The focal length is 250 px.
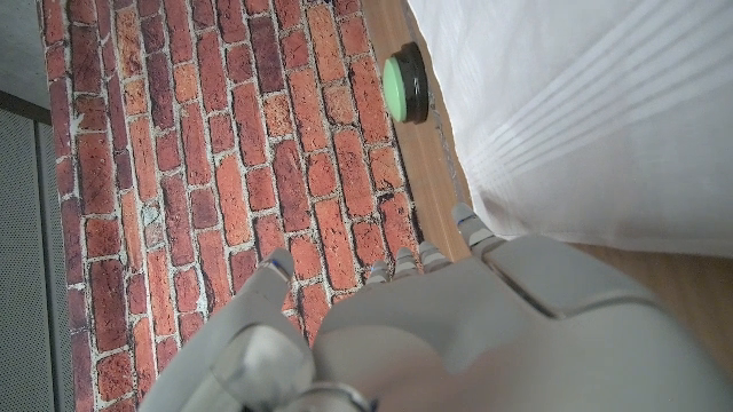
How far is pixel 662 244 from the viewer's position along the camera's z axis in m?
0.085

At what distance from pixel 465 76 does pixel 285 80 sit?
508 mm

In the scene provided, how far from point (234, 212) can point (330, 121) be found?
0.929ft

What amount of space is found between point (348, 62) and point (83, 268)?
74.2 centimetres

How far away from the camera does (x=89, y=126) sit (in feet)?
2.081

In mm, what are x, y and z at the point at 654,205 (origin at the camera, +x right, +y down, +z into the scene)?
(98, -2, 85)

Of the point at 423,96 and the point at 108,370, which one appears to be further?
the point at 108,370

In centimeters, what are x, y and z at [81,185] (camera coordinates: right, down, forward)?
(-66.6, -5.7, 60.9)

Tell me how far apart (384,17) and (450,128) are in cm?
26.8

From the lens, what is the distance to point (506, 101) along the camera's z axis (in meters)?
0.146

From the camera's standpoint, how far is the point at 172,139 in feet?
1.970

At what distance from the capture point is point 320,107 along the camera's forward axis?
57.4 cm

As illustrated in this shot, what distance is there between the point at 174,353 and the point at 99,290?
227 millimetres

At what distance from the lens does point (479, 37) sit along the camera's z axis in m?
0.158

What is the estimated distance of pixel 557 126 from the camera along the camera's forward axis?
11.5cm

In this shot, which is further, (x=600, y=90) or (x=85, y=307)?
(x=85, y=307)

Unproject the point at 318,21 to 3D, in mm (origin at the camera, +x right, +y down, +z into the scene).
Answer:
(-98, -411, 597)

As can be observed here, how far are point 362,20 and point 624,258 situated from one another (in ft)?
2.142

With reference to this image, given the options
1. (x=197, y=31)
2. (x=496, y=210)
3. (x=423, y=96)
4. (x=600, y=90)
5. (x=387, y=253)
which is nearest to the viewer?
(x=600, y=90)

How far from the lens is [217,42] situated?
613 millimetres

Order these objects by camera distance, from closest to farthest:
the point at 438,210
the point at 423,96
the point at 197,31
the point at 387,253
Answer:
the point at 423,96, the point at 438,210, the point at 387,253, the point at 197,31

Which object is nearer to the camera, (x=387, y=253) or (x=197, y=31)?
(x=387, y=253)

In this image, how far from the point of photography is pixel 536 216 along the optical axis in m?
0.146
